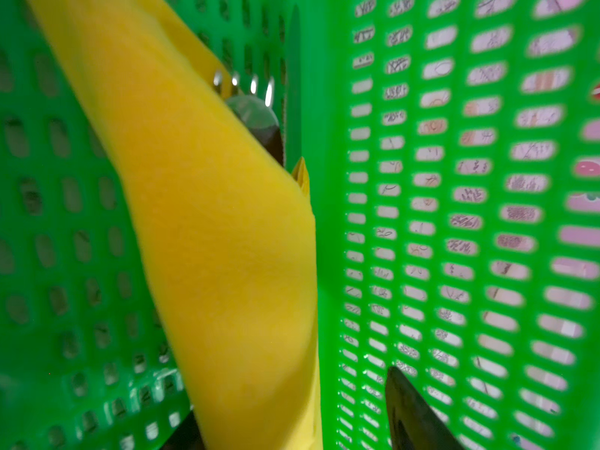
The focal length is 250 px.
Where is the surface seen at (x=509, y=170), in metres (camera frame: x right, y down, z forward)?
(0.064, -0.015, 0.074)

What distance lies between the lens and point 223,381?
0.233ft

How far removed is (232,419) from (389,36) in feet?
0.43

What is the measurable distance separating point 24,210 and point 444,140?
0.408 ft

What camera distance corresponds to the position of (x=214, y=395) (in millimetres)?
69

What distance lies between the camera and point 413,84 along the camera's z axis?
92 millimetres

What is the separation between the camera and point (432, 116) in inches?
3.50

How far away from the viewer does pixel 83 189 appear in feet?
0.25

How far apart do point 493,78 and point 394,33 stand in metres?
0.04

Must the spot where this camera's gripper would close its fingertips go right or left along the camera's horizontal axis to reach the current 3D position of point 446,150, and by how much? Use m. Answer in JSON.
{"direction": "right", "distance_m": 0.047}

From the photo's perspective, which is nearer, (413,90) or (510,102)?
(510,102)

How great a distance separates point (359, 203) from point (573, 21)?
7.8 cm

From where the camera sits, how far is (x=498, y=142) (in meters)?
0.08

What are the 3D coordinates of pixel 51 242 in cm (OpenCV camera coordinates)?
(-6.8, 0.4, 7.3)

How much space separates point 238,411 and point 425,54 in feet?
0.40

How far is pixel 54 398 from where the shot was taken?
77mm

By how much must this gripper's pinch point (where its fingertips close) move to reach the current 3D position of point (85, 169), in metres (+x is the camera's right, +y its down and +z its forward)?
(-0.065, -0.069, -0.016)

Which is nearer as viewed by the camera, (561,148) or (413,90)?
(561,148)

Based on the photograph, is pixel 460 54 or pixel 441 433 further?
pixel 460 54

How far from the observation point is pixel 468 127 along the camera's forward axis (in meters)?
0.08

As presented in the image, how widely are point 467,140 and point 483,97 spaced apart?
0.47 inches

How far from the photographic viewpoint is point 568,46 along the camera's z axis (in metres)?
0.06

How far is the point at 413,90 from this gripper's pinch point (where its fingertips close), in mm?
108

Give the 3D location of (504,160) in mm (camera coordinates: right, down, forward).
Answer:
(63, -18, 75)
